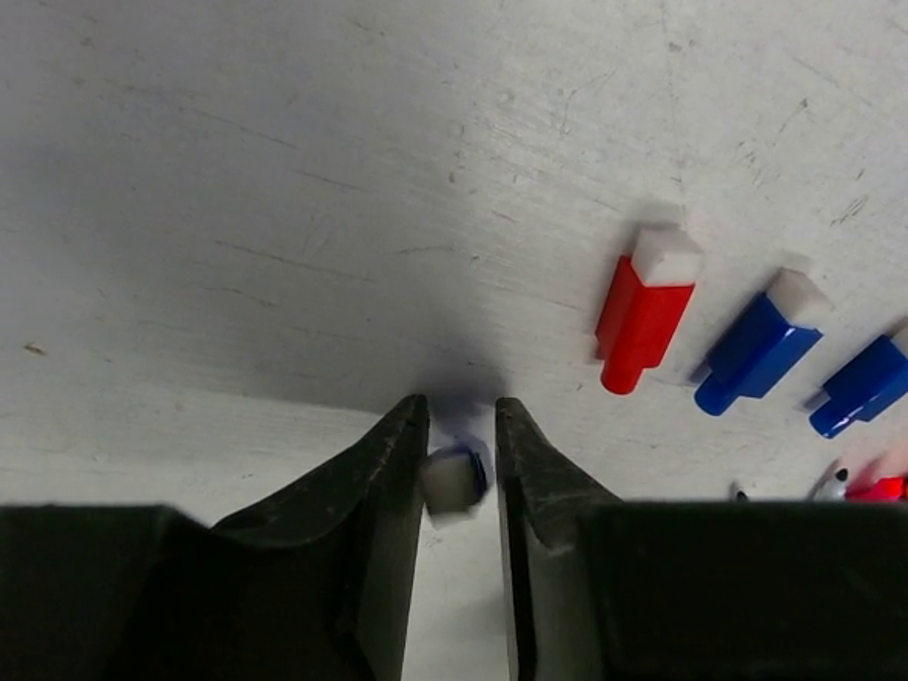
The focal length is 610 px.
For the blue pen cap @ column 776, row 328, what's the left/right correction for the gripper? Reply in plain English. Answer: I'd say 7.3 cm to the right.
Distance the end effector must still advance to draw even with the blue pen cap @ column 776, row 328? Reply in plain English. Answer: About 0.9 cm.
